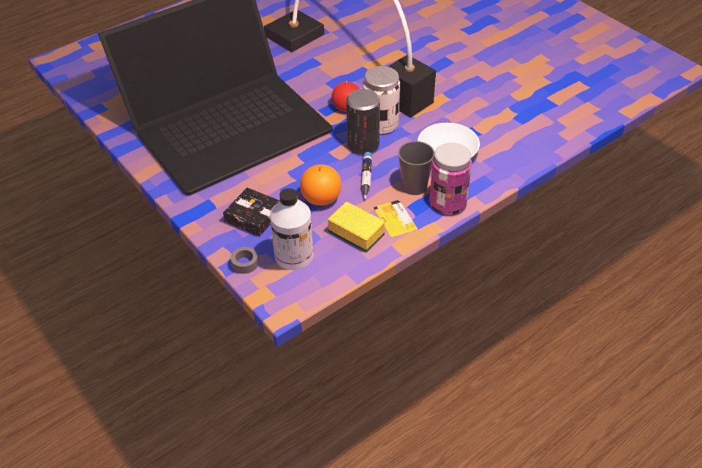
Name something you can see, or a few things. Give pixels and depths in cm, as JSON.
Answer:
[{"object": "box", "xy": [251, 211], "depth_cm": 156.0}, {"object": "jar", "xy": [450, 178], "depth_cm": 151.1}]

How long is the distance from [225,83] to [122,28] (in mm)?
249

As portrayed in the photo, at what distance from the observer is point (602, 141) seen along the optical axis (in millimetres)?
1741

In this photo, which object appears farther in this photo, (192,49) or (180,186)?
(192,49)

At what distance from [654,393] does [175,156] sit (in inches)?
51.66

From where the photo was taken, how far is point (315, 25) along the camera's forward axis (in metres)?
1.981

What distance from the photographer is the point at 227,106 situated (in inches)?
71.00

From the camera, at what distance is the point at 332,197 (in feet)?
5.160

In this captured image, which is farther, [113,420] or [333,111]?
[113,420]

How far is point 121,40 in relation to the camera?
1.685 meters

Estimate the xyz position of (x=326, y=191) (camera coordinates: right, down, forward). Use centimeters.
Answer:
(-4.6, -7.8, 155.8)

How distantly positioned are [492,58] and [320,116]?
44.9cm

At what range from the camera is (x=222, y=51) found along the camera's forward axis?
5.906ft

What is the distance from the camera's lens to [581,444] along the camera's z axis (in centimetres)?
200.8

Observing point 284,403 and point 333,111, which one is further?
point 284,403

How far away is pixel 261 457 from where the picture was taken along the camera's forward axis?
1995 millimetres

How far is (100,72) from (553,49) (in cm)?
104.9

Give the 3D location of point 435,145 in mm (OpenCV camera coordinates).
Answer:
(173, -182, 1718)
